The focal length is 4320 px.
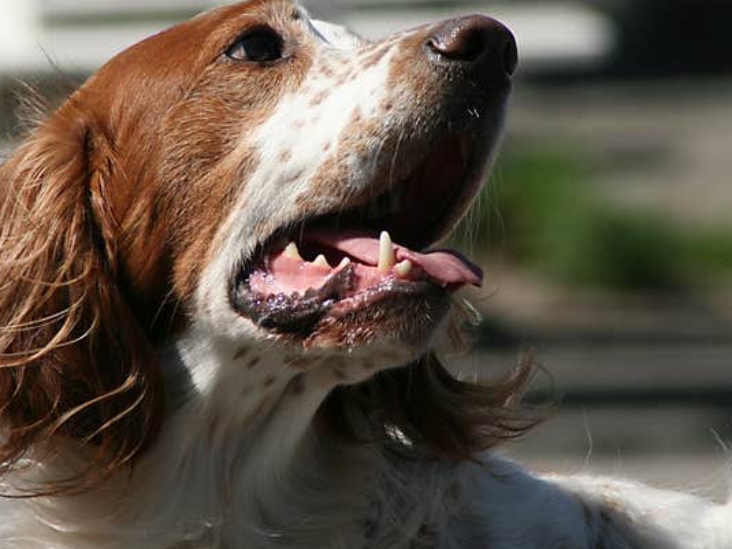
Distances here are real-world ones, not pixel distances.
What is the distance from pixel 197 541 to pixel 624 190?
16.1 m

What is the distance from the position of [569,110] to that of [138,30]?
42.5 feet

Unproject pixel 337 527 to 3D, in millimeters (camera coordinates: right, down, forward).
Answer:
(-46, 402, 6871)

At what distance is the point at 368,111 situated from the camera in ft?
21.4

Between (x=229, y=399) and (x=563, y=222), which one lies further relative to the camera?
(x=563, y=222)

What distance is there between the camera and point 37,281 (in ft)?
21.9

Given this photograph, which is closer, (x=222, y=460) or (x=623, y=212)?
(x=222, y=460)

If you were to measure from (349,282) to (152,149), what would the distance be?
61 centimetres

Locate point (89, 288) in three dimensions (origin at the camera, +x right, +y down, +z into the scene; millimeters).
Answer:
(-429, 21, 6701)

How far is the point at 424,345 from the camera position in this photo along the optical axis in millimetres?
6341

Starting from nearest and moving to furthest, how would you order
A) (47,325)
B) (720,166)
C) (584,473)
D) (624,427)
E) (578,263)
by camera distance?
(47,325), (584,473), (624,427), (578,263), (720,166)

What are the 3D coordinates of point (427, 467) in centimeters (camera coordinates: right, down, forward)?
(10, 31, 693)

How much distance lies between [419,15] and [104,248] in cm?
922

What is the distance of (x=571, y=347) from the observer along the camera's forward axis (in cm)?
1846

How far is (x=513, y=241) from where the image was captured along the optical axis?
21001 millimetres

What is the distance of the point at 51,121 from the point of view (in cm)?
712

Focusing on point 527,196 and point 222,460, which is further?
point 527,196

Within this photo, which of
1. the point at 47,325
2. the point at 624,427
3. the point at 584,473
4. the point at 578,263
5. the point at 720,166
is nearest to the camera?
the point at 47,325

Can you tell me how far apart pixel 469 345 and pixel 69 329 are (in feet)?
2.90

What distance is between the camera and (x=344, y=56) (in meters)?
6.95

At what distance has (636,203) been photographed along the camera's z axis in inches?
876

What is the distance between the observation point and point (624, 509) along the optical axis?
23.4ft

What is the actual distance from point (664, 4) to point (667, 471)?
1935cm
